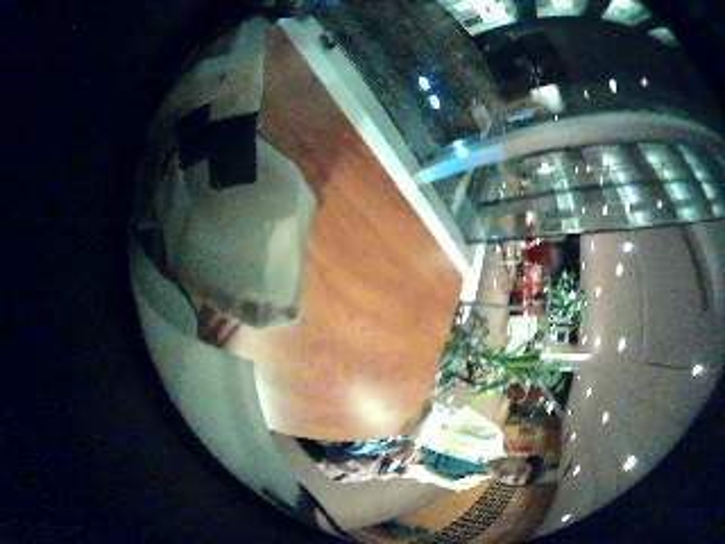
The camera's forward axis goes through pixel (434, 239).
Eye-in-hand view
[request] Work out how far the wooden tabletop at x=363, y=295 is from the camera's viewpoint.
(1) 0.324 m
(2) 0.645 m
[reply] (1) 0.324 m
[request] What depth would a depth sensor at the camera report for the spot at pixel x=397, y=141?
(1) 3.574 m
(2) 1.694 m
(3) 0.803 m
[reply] (3) 0.803 m
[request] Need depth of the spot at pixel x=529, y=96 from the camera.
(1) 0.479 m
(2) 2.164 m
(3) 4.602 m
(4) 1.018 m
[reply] (1) 0.479 m
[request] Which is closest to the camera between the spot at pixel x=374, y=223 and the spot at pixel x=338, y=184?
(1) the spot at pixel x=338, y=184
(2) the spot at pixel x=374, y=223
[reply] (1) the spot at pixel x=338, y=184
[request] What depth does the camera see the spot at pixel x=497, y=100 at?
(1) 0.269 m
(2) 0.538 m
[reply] (2) 0.538 m
